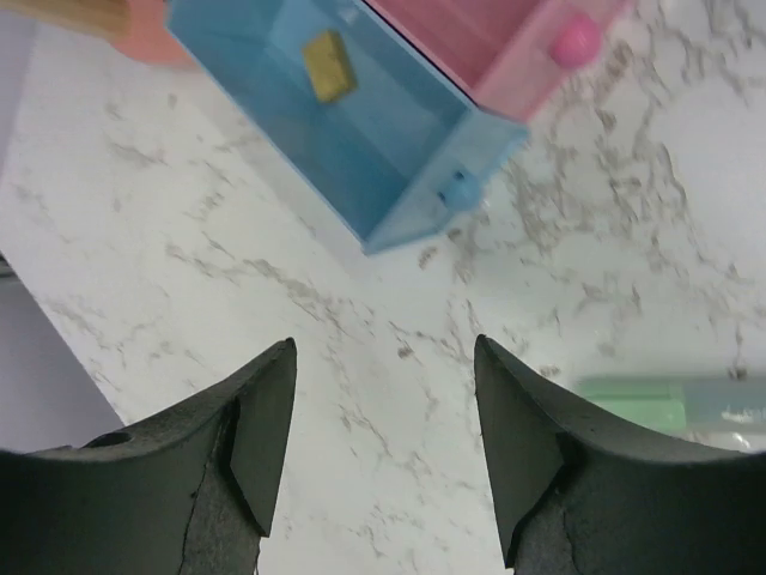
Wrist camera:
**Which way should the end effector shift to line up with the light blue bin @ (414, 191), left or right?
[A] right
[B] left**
[A] right

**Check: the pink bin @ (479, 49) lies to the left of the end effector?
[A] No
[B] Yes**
[A] No

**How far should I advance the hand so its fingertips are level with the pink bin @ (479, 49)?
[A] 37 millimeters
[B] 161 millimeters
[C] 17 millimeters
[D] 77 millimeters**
[B] 161 millimeters

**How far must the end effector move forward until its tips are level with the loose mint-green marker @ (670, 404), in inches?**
0.5 inches

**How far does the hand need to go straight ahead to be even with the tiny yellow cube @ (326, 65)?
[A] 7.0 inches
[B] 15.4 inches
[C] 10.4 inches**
[A] 7.0 inches

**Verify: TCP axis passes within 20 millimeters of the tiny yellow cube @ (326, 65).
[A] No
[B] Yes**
[A] No

